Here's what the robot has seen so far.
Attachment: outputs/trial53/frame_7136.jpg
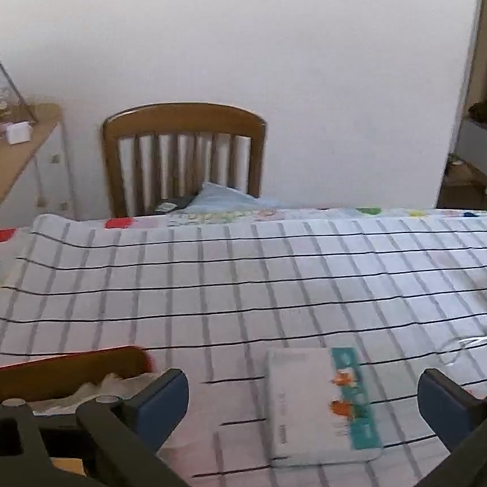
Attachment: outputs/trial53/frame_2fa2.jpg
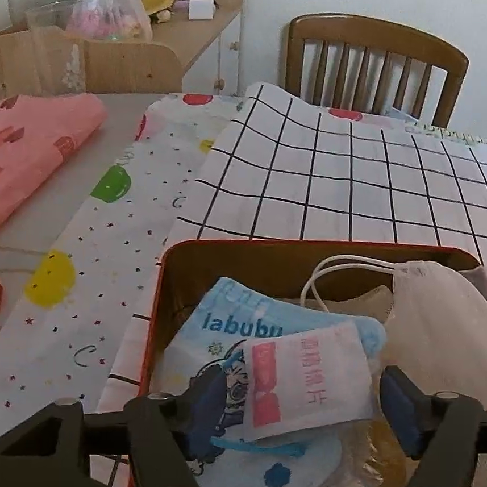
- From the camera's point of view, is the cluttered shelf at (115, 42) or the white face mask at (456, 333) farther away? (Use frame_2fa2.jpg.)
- The cluttered shelf, it's more distant.
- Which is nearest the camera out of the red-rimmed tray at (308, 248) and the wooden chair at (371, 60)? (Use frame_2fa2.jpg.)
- The red-rimmed tray sits closer.
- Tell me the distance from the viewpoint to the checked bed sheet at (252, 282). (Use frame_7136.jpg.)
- Roughly 49.2 cm.
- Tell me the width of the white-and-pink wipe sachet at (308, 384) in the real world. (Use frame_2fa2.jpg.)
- Around 4.5 cm, I'd say.
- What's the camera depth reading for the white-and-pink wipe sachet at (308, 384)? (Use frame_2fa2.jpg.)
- Its depth is about 15.2 cm.
